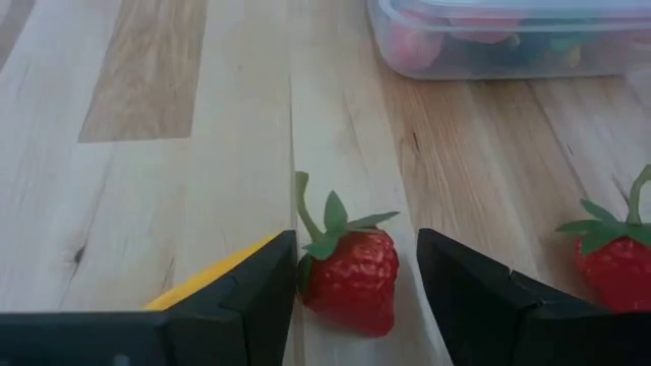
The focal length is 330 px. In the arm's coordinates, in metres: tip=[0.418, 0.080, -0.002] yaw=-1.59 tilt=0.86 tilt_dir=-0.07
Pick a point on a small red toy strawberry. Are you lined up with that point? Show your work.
Small red toy strawberry: at (349, 275)
Where the gripper would land if lowered vertically: (359, 240)
Error right in the picture: about -0.005 m
Error up in the picture: about -0.014 m
Picture right, in the arm's axes = (cos(yaw), sin(yaw)) = (cos(-1.59), sin(-1.59)) = (-0.019, -1.000)
Picture up, in the arm's axes = (-sin(yaw), cos(yaw)) = (1.000, -0.019)
Move = error right * picture right + error up * picture up = -0.005 * (-0.019, -1.000) + (-0.014) * (1.000, -0.019) = (-0.014, 0.005) m
Goal = tip + move = (0.418, 0.080) + (-0.014, 0.005) = (0.404, 0.085) m
Length of the move = sqrt((-0.014)^2 + 0.005^2) = 0.015 m
Lined up (within 0.02 m)? 0.015 < 0.02, so yes
